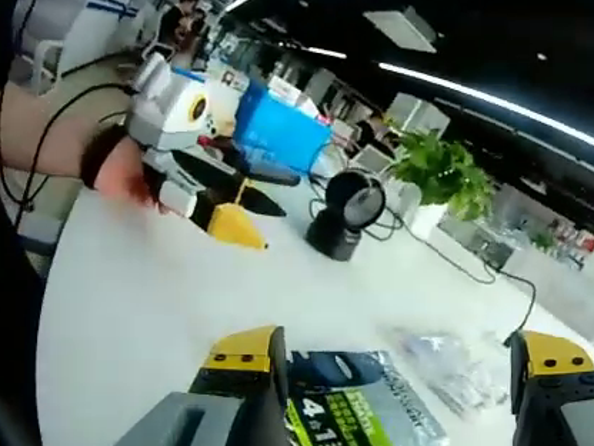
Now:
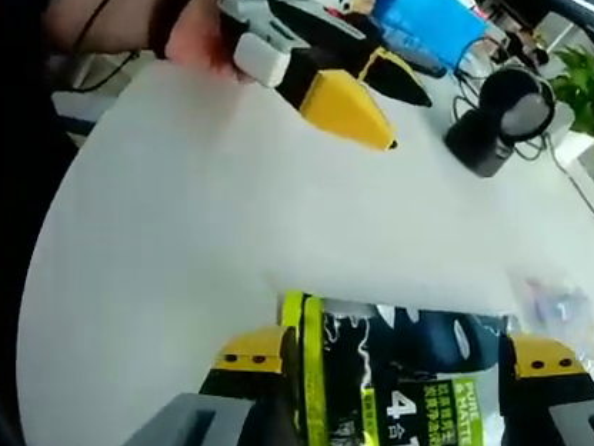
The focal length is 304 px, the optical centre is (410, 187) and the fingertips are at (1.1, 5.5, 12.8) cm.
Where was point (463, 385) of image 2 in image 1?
[353, 394]
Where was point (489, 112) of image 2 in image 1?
[333, 210]
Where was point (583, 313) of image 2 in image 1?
[454, 343]
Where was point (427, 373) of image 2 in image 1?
[324, 387]
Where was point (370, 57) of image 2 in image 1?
[241, 187]
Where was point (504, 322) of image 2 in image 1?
[376, 355]
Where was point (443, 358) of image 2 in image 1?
[331, 378]
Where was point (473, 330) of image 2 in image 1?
[351, 362]
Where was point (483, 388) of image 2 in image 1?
[369, 395]
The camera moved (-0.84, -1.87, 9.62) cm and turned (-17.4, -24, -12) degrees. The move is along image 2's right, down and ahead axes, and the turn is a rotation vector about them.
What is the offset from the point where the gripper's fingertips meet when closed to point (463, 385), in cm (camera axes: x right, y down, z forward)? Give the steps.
Same point in image 1: (353, 394)
Lens distortion: large, but it has little effect on this depth
With the camera's turn undone = (353, 394) rotated by (17.4, 24, 12) degrees = (454, 276)
Shift in y = 276 - 385 = -109 px
Pixels from centre = 276 - 187 = 89 px
Depth = (focal length * move down - pixels from centre * move ahead) / shift = (304 * (-1.87) - 89 * 9.62) / (-109) = (-568.48 - 856.18) / (-109) = -1424.66 / (-109) = 13.1 cm
Right of the camera ≈ 2.7 cm
Down from the camera ≈ 10.3 cm
From the fingertips = (right, down, depth) - fingertips = (2.7, 10.3, 13.1) - (1.1, 5.5, 12.8) = (1.6, 4.8, 0.3) cm
Would the fingertips close on that exact spot? no
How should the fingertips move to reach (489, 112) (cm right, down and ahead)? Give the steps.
Same point in image 1: (333, 210)
Lens distortion: too large to triangulate
Depth ≈ 32.9 cm
Right of the camera ≈ 8.9 cm
Down from the camera ≈ -8.5 cm
From the fingertips = (right, down, depth) - fingertips = (8.9, -8.5, 32.9) - (1.1, 5.5, 12.8) = (7.8, -14.0, 20.1) cm
Would the fingertips close on that exact spot? no
